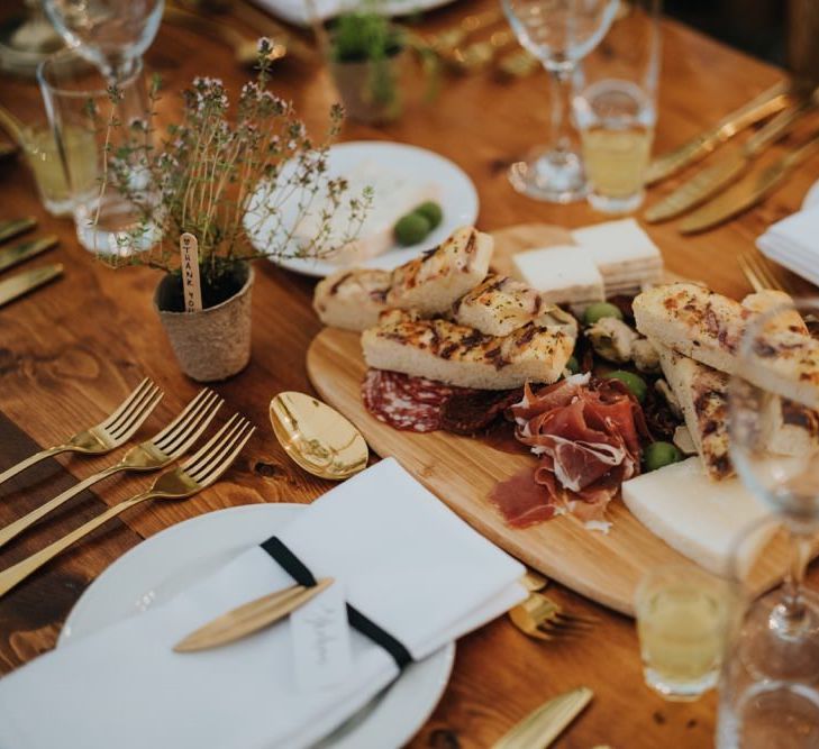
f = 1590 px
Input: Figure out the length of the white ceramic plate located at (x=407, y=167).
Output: 0.6 ft
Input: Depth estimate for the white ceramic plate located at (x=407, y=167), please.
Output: 4.2 ft
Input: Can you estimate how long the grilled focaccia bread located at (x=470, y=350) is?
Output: 0.4 ft
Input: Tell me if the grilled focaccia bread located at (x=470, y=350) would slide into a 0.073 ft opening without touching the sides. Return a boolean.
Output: false
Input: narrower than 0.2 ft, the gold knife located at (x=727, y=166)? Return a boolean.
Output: true
